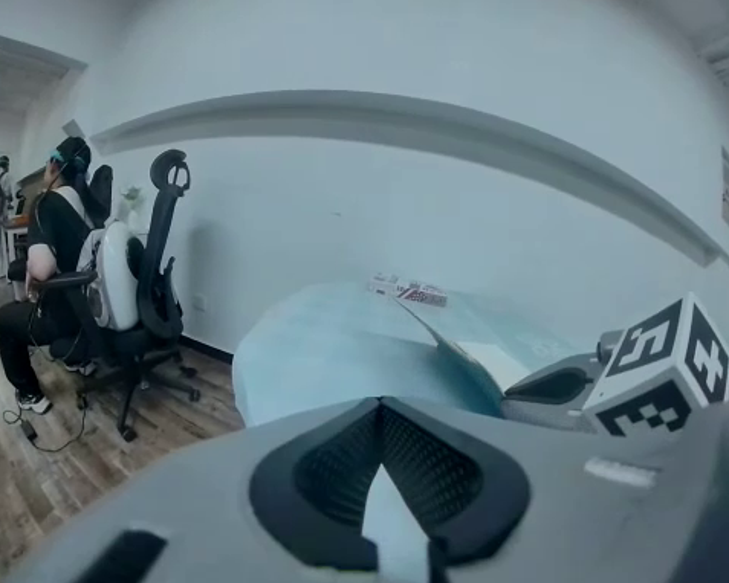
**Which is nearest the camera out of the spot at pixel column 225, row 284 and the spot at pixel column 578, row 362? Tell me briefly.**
The spot at pixel column 578, row 362 is closest.

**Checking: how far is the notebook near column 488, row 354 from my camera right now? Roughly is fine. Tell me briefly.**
44 cm.

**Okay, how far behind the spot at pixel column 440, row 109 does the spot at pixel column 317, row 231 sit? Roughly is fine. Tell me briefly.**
By about 31 cm.

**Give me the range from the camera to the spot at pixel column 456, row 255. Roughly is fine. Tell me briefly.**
It's about 100 cm away.

